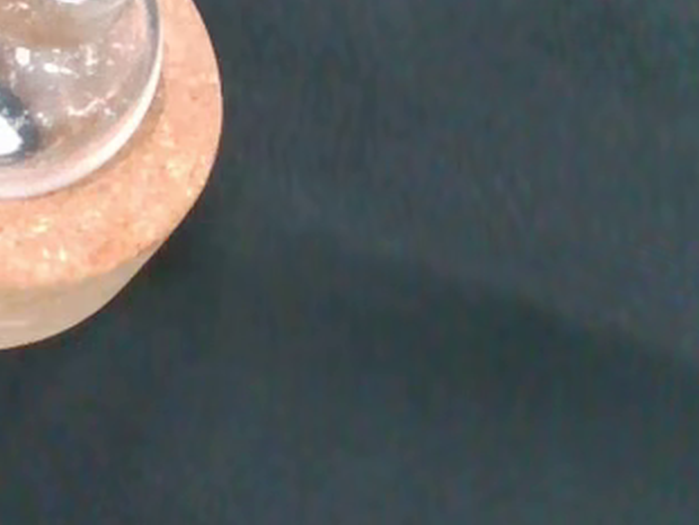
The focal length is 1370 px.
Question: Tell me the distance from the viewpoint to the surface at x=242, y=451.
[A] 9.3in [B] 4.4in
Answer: A

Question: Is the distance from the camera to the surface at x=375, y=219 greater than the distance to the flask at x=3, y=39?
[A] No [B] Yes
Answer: B

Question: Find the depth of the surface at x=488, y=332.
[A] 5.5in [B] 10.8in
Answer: B

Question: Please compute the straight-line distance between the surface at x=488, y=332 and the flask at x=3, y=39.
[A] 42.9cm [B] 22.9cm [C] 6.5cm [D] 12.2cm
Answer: D

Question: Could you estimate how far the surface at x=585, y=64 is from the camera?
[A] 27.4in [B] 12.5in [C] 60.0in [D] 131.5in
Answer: B

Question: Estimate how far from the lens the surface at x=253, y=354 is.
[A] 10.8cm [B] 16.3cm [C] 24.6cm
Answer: C

